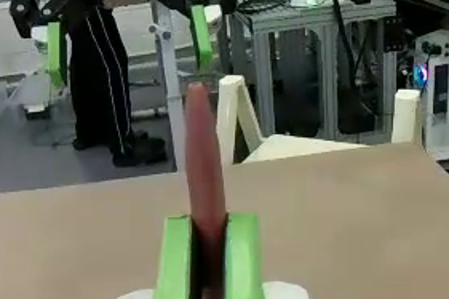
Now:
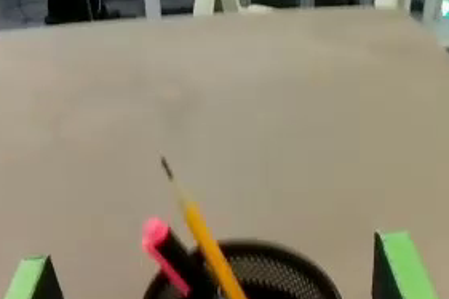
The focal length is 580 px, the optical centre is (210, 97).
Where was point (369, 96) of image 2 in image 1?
[384, 248]
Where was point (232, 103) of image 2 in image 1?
hidden
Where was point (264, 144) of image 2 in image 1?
out of view
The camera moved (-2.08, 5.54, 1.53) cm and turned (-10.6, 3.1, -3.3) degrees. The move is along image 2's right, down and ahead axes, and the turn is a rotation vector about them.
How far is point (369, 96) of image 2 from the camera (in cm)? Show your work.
Same point in image 1: (384, 248)
Lens distortion: too large to triangulate
Estimated depth: about 55.8 cm
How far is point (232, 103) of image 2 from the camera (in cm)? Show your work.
Same point in image 1: hidden, so can't triangulate
Estimated depth: about 55.0 cm
